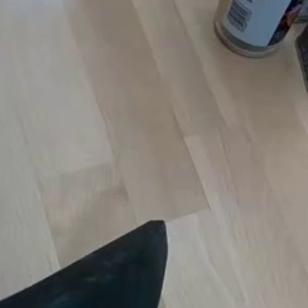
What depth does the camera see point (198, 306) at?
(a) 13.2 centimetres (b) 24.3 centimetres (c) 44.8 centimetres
(b)
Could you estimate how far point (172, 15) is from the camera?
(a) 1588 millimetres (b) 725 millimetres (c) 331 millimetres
(c)
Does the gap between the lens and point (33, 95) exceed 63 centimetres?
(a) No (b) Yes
(a)
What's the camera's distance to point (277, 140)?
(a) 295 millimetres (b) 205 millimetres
(a)
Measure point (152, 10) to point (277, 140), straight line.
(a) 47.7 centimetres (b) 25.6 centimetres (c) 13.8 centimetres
(c)
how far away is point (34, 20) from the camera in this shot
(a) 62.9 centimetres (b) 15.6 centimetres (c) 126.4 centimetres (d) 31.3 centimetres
(d)
